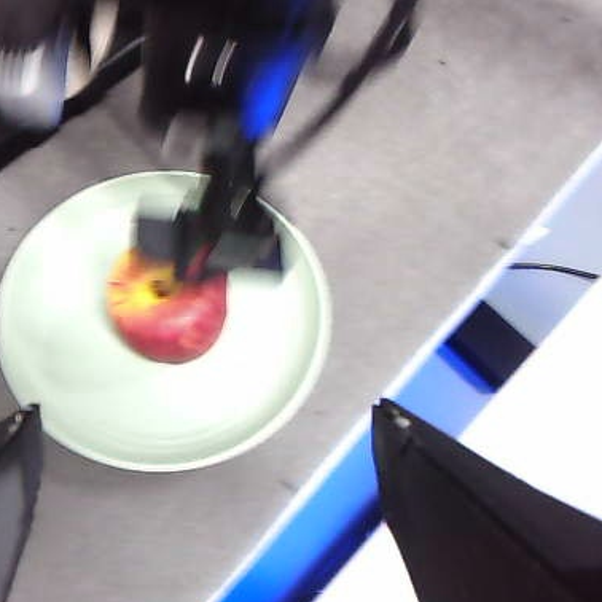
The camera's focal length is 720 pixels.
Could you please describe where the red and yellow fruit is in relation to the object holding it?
The fruit is on the pale green dish.

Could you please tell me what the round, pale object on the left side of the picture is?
A pale green plate

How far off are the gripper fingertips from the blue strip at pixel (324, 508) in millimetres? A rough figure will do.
307 mm

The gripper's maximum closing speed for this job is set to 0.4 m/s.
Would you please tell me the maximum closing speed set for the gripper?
The gripper's maximum closing speed is set to 0.4 m/s.

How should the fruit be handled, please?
Grip it gently around its sides so that it isn't bruised or knocked away.

